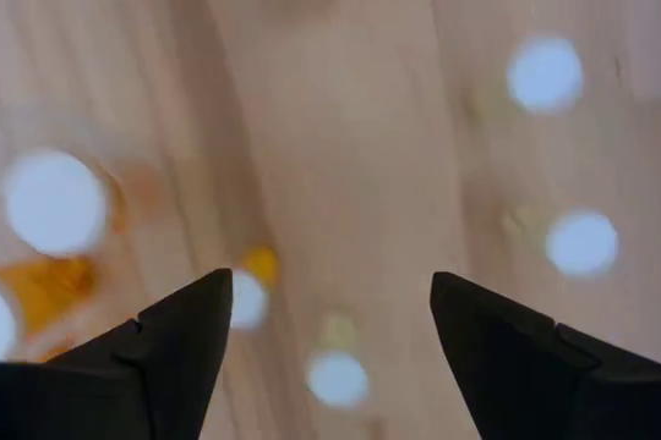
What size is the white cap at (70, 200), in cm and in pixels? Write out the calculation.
Physical span ≈ 4.4 cm
Endpoints: (5, 213), (107, 193)
Span in the image = √((107 − 5)² + (213 − 193)²) = 104 px
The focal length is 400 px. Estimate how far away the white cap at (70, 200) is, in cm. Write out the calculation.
Depth = focal length × physical span / span in the image = 400 × 4.4 / 104 = 16.9 cm
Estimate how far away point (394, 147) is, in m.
0.217
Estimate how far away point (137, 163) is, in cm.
22.9
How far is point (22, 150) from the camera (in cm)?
23.2
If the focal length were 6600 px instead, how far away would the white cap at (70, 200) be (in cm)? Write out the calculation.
Depth = focal length × physical span / span in the image = 6600 × 4.4 / 104 = 279.2 cm
